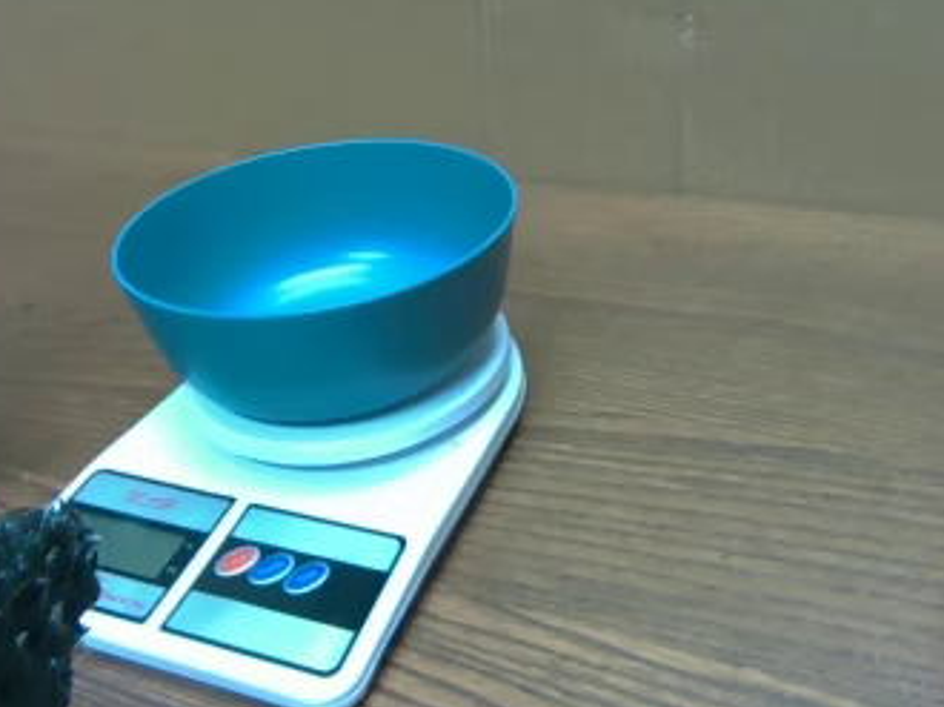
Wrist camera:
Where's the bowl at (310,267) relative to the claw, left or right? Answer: Left
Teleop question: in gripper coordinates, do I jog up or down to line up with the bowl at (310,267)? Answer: Down
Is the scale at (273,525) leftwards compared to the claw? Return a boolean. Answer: True
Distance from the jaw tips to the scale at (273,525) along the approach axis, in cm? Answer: 19.0 cm
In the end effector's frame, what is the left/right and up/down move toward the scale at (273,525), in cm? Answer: Left 10.2 cm, then down 17.2 cm
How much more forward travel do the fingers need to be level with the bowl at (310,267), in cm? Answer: 33.8 cm
